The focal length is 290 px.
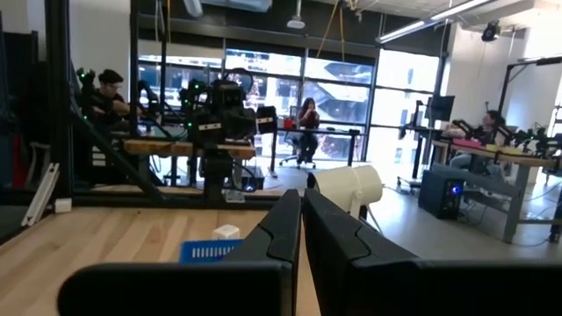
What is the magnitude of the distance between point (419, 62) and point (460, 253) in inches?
132.79

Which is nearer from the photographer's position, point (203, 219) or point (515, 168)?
point (203, 219)

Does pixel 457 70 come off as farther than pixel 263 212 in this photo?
Yes

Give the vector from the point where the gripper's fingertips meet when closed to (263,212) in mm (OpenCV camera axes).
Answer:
(-52, 134, 657)

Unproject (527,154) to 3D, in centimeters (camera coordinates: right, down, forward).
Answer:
(241.5, -1.3, 277.2)

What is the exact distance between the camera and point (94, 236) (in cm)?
56.5

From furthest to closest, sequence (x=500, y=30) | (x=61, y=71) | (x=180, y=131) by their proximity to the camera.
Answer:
(x=500, y=30) → (x=180, y=131) → (x=61, y=71)

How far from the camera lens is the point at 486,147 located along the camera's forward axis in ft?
9.944

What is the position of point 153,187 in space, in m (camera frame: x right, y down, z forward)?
(-0.326, 0.082, 0.739)

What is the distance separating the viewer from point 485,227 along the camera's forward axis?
2886 millimetres

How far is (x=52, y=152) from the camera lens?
67.0 cm

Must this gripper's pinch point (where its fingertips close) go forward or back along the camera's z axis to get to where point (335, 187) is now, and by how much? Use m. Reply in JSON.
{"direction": "forward", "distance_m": 0.521}

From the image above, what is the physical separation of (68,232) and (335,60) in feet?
14.959

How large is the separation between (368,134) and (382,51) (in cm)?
135.6

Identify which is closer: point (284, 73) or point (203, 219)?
point (203, 219)

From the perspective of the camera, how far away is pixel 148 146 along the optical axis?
1.683 m

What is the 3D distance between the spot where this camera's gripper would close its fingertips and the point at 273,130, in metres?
0.546

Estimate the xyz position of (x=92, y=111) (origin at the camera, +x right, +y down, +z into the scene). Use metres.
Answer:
(-1.213, -0.288, 1.851)

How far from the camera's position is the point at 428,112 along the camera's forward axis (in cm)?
363.4

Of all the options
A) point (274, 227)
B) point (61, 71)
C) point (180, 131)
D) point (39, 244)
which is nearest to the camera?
point (274, 227)

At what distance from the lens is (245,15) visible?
425.6 centimetres

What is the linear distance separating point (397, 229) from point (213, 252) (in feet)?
8.617

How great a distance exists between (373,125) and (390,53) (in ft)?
3.844

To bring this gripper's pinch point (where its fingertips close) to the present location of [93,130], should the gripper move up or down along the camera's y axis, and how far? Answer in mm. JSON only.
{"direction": "up", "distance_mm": 79}

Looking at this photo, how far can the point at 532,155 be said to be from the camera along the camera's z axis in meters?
2.697

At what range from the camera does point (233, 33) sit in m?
4.279

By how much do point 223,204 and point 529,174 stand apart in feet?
10.435
